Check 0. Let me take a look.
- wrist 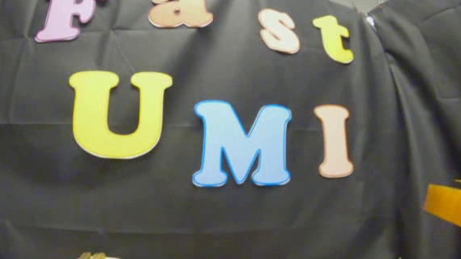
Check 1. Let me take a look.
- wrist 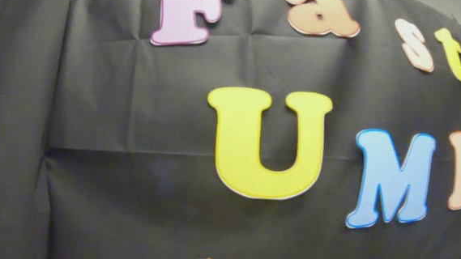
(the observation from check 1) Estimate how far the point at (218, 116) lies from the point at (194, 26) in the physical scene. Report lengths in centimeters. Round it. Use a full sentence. As the crow flies, the point at (194, 26) to the point at (218, 116) is 35cm.
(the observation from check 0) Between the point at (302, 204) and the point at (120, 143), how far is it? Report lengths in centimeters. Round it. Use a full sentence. A string stretched from the point at (120, 143) to the point at (302, 204) would measure 70cm.
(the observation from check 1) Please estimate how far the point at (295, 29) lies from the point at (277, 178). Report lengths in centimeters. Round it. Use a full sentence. The point at (295, 29) and the point at (277, 178) are 53cm apart.
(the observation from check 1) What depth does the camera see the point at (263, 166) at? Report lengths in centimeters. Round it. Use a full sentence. The distance from the camera to the point at (263, 166) comes out to 71cm.
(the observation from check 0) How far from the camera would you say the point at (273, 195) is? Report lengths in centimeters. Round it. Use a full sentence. Seen from the camera, the point at (273, 195) lies at a depth of 89cm.
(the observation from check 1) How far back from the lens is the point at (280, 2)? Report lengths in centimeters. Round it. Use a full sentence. Along the camera's viewing axis, the point at (280, 2) is 80cm out.
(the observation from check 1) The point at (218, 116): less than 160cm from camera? Yes
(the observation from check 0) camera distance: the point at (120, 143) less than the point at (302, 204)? Yes
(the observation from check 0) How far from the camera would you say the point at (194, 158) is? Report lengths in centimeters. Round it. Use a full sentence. The point at (194, 158) has a depth from the camera of 84cm.
